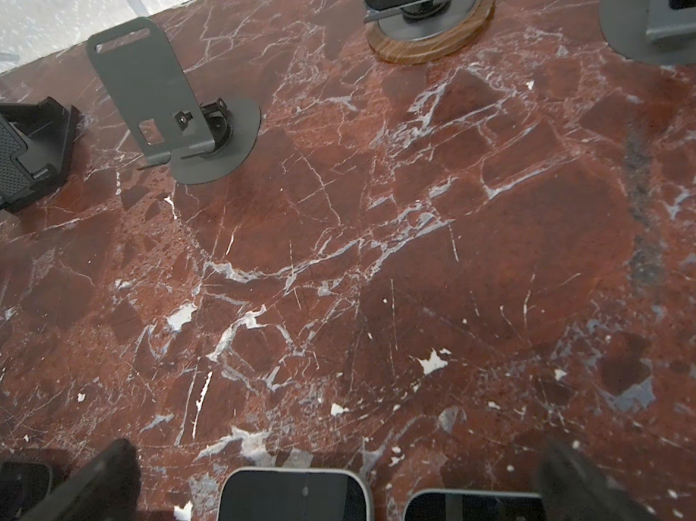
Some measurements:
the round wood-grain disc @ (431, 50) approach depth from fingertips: 24.0 centimetres
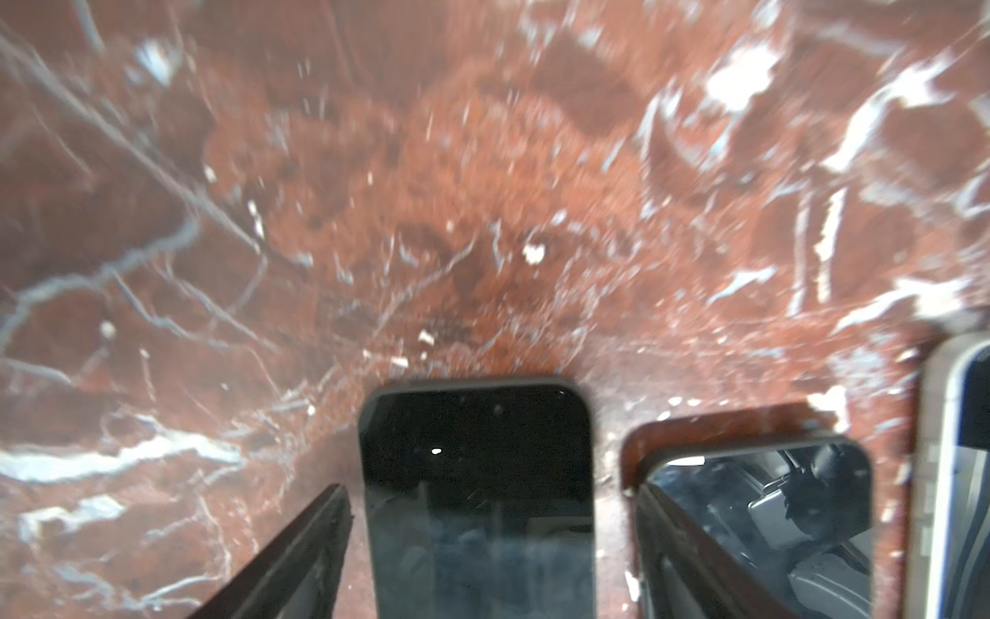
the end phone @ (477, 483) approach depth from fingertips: 1.3 centimetres
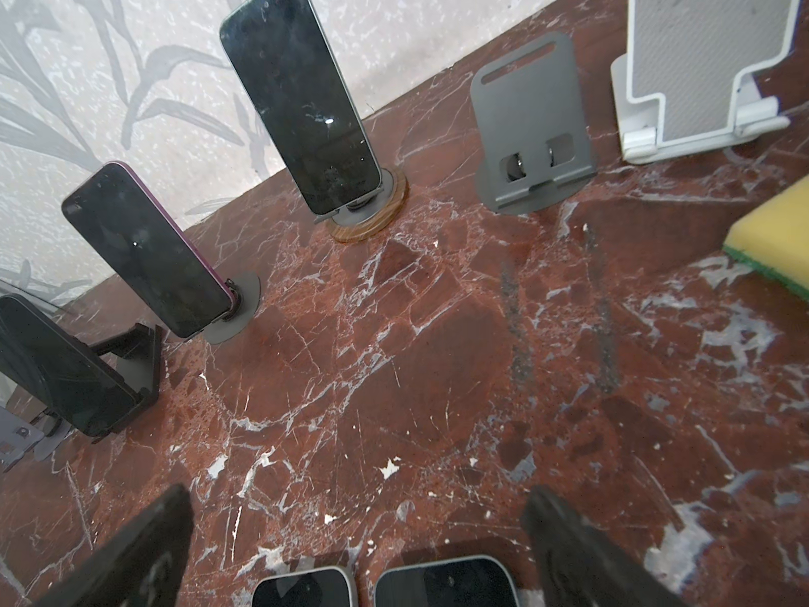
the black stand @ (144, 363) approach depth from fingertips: 27.9 centimetres
